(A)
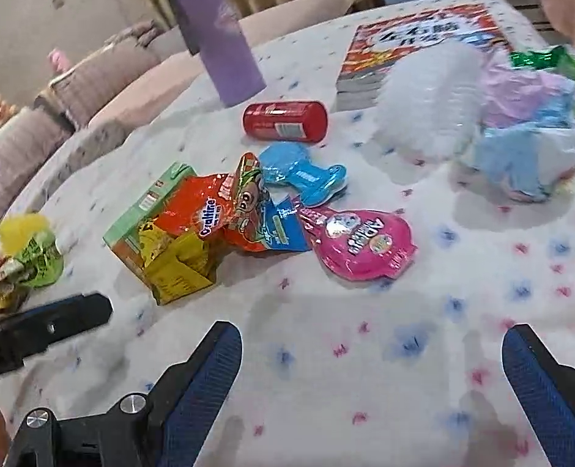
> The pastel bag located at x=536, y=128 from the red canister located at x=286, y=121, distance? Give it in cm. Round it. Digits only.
21
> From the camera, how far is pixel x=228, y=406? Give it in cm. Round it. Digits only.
17
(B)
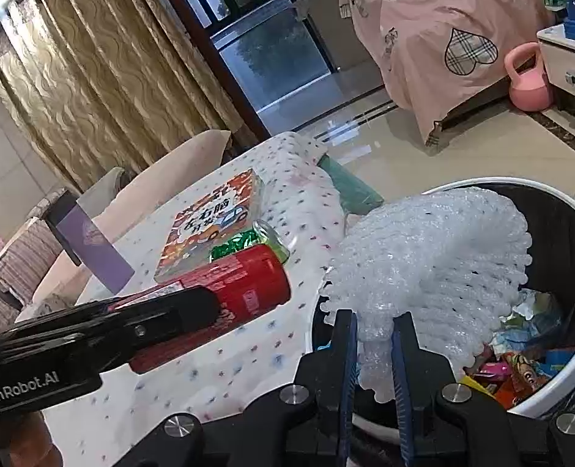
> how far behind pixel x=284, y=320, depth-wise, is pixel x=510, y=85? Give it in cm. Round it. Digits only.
87
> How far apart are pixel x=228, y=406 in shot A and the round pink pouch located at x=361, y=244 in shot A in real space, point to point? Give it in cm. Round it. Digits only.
11
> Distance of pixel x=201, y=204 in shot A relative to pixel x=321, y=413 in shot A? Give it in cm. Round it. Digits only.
14
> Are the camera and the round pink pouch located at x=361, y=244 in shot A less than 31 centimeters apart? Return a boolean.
True
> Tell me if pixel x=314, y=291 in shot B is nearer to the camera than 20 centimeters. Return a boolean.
False
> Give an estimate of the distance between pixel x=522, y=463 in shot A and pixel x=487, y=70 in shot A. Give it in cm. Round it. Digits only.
19
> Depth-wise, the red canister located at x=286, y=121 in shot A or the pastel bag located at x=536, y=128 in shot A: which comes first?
pastel bag
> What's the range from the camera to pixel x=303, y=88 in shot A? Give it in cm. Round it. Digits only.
40
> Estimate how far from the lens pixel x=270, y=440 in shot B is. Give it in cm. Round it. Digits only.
7
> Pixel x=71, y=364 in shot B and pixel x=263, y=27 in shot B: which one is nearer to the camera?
pixel x=71, y=364 in shot B
